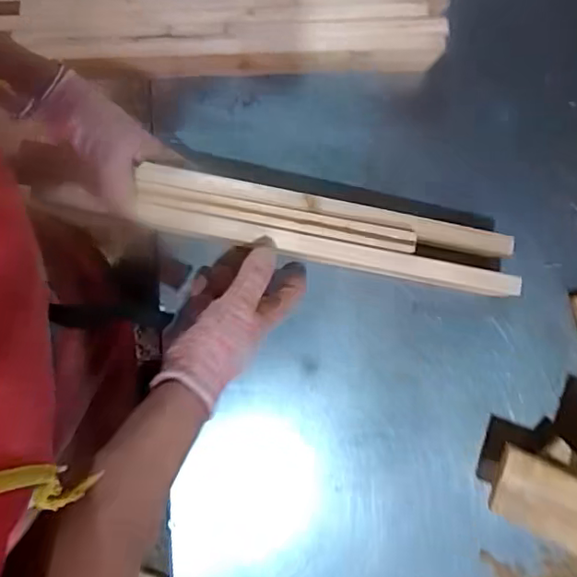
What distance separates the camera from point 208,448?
62.1cm

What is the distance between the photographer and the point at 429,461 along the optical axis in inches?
24.75

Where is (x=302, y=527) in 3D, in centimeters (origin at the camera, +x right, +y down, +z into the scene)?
(1.0, 23.8, 63.7)

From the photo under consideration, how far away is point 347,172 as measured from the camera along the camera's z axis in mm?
607

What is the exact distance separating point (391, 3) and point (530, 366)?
0.423m

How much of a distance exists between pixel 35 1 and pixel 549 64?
0.615m

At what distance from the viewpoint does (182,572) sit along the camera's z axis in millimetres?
629

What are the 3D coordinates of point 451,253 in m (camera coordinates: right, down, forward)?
(0.160, -0.041, 0.556)

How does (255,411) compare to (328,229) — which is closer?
(328,229)

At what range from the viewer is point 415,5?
557 mm

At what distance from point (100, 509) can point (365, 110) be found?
47.2 centimetres

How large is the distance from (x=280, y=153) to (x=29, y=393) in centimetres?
40.1

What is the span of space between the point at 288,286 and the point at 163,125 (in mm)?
240

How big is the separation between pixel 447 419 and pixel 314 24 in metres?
0.448

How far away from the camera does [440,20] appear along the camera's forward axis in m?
0.557

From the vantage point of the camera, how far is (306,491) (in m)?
0.636

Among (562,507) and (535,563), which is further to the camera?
(535,563)

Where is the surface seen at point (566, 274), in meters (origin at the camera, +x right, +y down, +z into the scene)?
(0.301, -0.025, 0.622)

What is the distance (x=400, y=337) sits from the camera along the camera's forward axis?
0.618 m

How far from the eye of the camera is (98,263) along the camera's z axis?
735 millimetres
